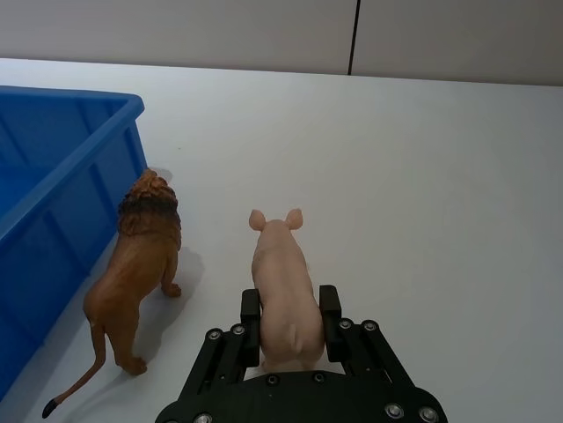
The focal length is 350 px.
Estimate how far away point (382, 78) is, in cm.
46.8
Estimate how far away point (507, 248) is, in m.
0.249
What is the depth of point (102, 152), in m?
0.217
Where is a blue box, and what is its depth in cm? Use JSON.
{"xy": [62, 166], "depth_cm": 19.4}
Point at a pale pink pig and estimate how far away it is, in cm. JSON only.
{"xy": [283, 281], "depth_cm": 16.6}
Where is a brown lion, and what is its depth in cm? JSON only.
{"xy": [141, 256], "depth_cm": 17.4}
